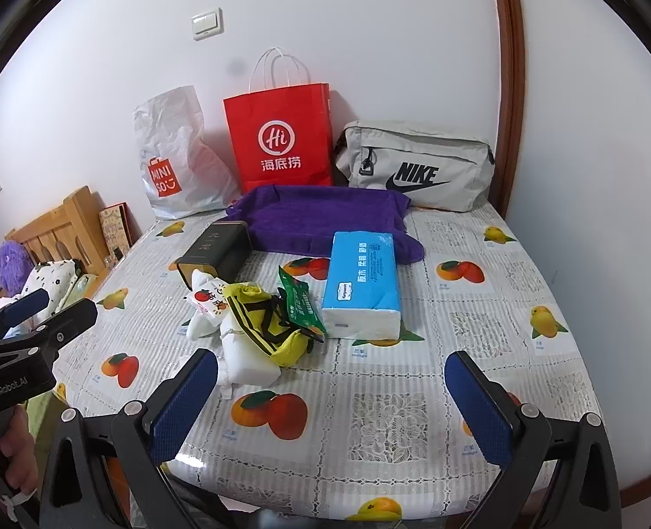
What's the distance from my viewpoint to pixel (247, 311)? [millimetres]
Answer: 280 mm.
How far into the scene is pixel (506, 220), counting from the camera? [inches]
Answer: 26.8 in.
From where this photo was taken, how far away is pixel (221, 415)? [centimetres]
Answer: 24.3 cm.
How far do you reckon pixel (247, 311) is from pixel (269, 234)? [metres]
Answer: 0.203 m.
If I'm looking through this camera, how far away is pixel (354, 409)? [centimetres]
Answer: 24.5 cm.
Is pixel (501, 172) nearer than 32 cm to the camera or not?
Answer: No.
